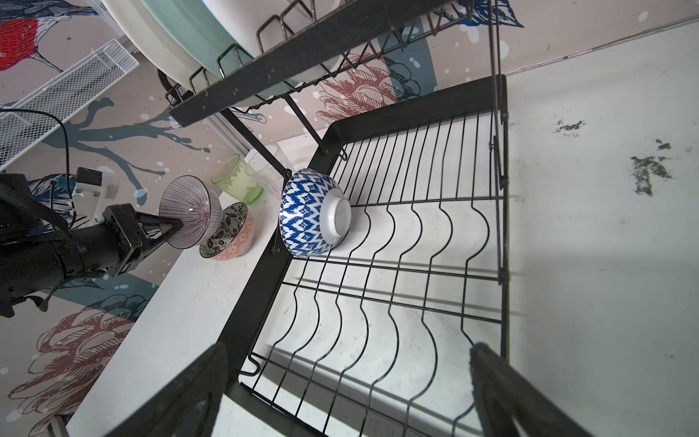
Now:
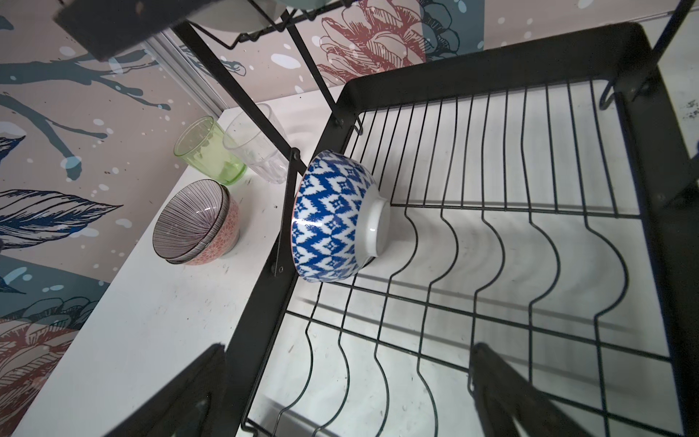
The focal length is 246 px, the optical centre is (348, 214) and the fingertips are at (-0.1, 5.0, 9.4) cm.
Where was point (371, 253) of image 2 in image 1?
[333, 233]
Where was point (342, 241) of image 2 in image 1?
[310, 222]
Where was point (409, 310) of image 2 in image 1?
[359, 271]
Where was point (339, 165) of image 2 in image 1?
[311, 176]
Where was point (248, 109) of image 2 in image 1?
[258, 145]
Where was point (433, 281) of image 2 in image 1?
[375, 252]
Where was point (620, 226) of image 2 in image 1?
[491, 205]
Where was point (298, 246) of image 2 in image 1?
[283, 226]
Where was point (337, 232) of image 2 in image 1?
[307, 216]
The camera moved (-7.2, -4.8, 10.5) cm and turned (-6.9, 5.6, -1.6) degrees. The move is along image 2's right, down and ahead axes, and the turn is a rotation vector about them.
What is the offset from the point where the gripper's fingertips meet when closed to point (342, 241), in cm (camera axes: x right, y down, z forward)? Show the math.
In image 1: (310, 222)
Lens distortion: small
Corrected for the turn = (310, 222) rotated by (6.9, -5.6, 1.6) degrees = (285, 191)
Parallax in x = 285 − 342 = -57 px
Pixels from centre = 285 − 348 = -63 px
Depth = (focal length × move right − pixels from centre × move ahead) / parallax = (246 × (-7.2) − (-63) × 10.5) / (-57) = (-1771.2 − (-661.5)) / (-57) = -1109.7 / (-57) = 19.5 cm
Right of the camera = (x − centre x) × depth / focal length = (342 − 348) × 19.5 / 246 = -0.5 cm
Down from the camera = (y − centre y) × depth / focal length = (241 − 214) × 19.5 / 246 = 2.1 cm
From the fingertips = (right, down, depth) − fingertips = (-0.5, 2.1, 19.5) − (-0.1, 5.0, 9.4) = (-0.4, -2.9, 10.1) cm
If I closed now, would that point be between the fingertips? no
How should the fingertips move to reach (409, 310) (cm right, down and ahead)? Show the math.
In image 1: (359, 271)
Lens distortion: small
Corrected for the turn = (359, 271) rotated by (6.9, -5.6, 1.6) degrees = (334, 240)
Parallax in x = 334 − 409 = -75 px
Pixels from centre = 334 − 348 = -14 px
Depth = (focal length × move right − pixels from centre × move ahead) / parallax = (246 × (-7.2) − (-14) × 10.5) / (-75) = (-1771.2 − (-147)) / (-75) = -1624.2 / (-75) = 21.7 cm
Right of the camera ≈ 5.3 cm
Down from the camera ≈ 7.9 cm
From the fingertips = (right, down, depth) − fingertips = (5.3, 7.9, 21.7) − (-0.1, 5.0, 9.4) = (5.4, 2.9, 12.3) cm
If I closed now, would that point be between the fingertips? no
